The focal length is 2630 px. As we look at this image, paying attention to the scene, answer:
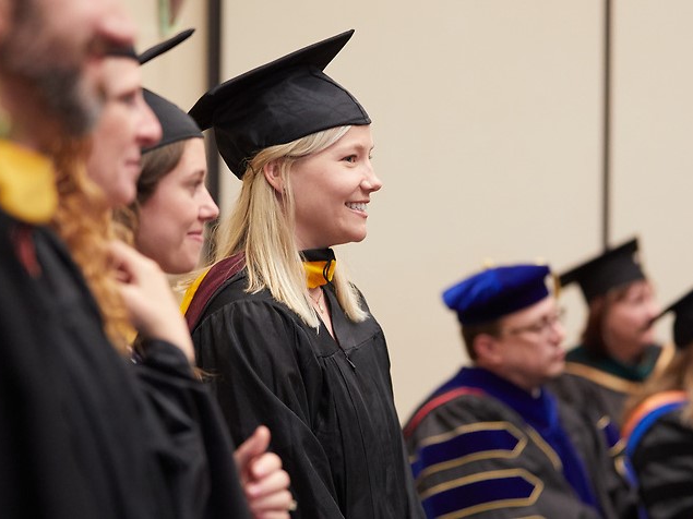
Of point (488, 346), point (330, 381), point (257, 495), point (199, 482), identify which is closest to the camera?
point (199, 482)

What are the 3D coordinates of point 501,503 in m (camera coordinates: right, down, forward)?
(0.51, 0.81, 8.71)

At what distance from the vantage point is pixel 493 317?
9.47 m

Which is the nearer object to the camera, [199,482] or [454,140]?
[199,482]

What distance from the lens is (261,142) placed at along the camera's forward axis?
19.7 ft

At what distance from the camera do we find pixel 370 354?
6003 mm

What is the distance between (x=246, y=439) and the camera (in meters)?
5.39

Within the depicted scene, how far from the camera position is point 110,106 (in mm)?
3141

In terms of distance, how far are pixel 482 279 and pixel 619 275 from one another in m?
2.79

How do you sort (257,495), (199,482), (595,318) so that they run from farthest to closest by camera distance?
(595,318) > (257,495) > (199,482)

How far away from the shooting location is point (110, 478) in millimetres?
2794

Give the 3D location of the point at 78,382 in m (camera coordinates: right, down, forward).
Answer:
(-0.28, 0.13, 2.78)

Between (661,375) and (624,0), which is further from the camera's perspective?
(624,0)

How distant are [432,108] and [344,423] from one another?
285 inches

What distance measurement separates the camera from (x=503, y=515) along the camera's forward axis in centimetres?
865

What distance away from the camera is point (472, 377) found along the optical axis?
936cm

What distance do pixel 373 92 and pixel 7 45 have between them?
9.67 meters

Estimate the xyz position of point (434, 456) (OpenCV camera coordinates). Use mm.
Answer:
(298, 663, 8854)

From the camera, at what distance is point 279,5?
11956 mm

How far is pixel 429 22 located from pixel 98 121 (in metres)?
9.83

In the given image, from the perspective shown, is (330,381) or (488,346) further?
(488,346)

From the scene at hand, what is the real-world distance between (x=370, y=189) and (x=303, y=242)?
19cm

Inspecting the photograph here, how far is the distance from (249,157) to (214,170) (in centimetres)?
565
